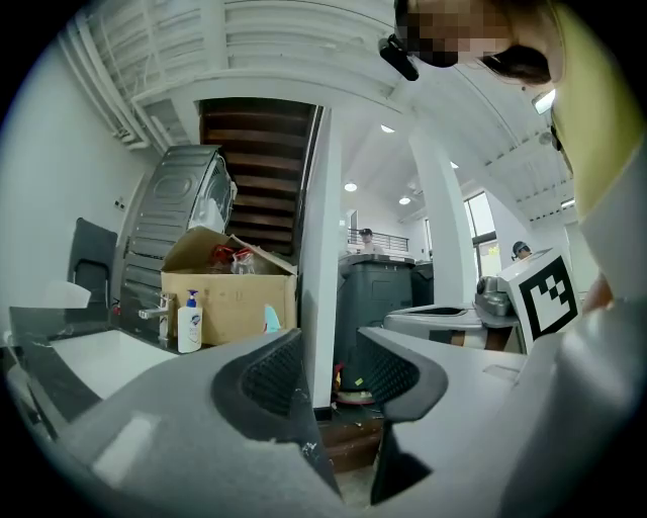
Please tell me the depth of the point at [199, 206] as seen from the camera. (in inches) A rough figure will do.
30 in from the camera.

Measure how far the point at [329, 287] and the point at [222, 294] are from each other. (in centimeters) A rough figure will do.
Around 49 cm, point to point.

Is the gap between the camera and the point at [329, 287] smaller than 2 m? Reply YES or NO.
YES

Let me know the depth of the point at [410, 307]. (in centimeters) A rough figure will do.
That's 100 cm.

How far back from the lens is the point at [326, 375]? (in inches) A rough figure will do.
Estimated at 27 in.

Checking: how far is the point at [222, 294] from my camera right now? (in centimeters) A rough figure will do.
45 cm, roughly.

